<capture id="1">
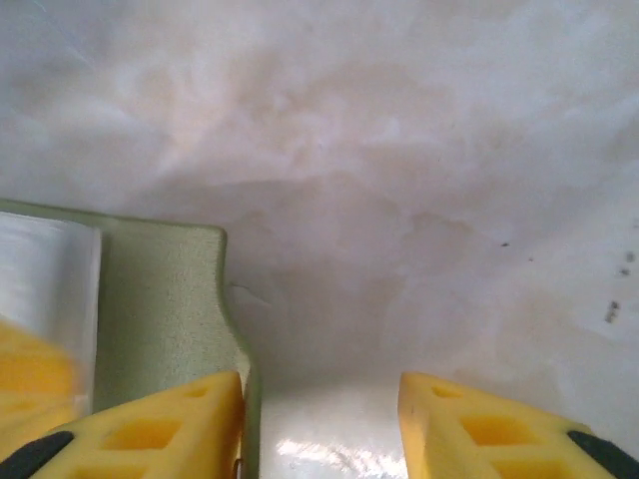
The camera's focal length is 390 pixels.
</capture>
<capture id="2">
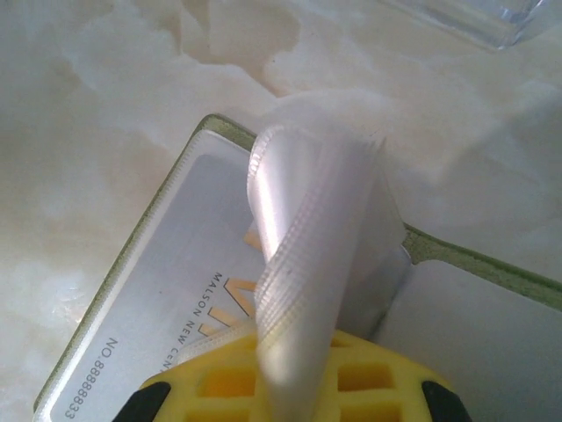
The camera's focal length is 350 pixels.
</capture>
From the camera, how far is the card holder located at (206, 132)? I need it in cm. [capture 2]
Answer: The card holder located at (206, 132) sits 10.6 cm from the camera.
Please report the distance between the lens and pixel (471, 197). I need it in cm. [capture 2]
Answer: The depth of pixel (471, 197) is 10.3 cm.
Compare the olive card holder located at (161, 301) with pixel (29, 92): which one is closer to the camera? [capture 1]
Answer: Between the olive card holder located at (161, 301) and pixel (29, 92), the one more in the foreground is the olive card holder located at (161, 301).
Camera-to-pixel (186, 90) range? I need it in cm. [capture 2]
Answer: Seen from the camera, pixel (186, 90) lies at a depth of 10.8 cm.
